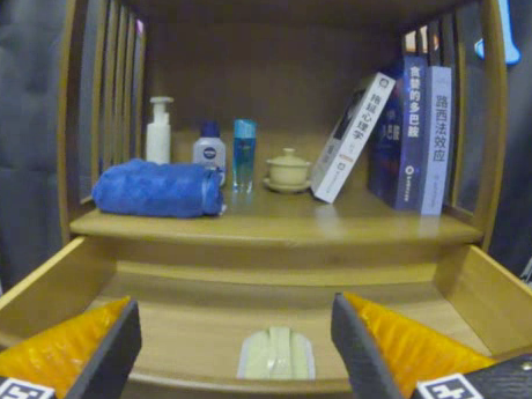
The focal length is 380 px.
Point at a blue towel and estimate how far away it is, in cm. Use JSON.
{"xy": [142, 187], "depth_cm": 47.2}
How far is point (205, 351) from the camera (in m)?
0.356
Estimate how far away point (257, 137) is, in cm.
76.4
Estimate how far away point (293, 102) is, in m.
0.756
